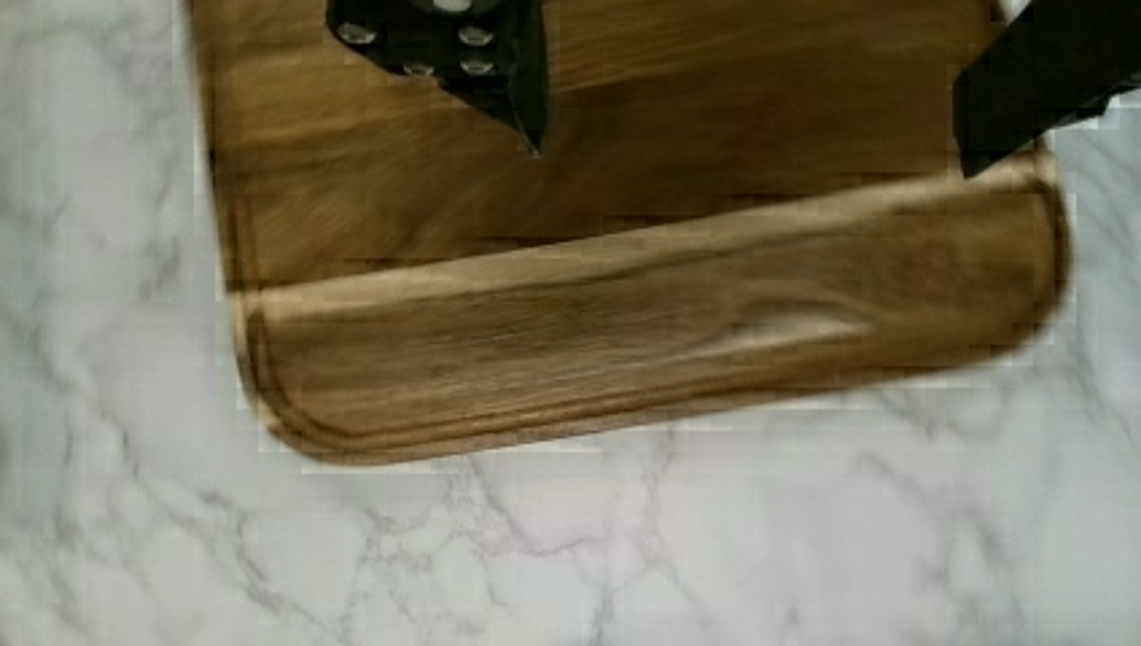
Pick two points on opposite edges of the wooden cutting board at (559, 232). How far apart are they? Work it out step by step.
Physical span ≈ 39.7 cm
Endpoints: (219, 232), (1066, 232)
Span in pixels = 1066 − 219 = 847 px
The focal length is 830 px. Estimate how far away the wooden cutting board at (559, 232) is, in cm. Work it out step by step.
Distance from the camera = focal length × physical span / span in pixels = 830 × 39.7 / 847 = 38.9 cm
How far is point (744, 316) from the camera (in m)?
0.380
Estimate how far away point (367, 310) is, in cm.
38.2
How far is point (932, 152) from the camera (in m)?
0.389
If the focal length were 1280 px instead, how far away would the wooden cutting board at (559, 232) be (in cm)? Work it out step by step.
Distance from the camera = focal length × physical span / span in pixels = 1280 × 39.7 / 847 = 60.0 cm
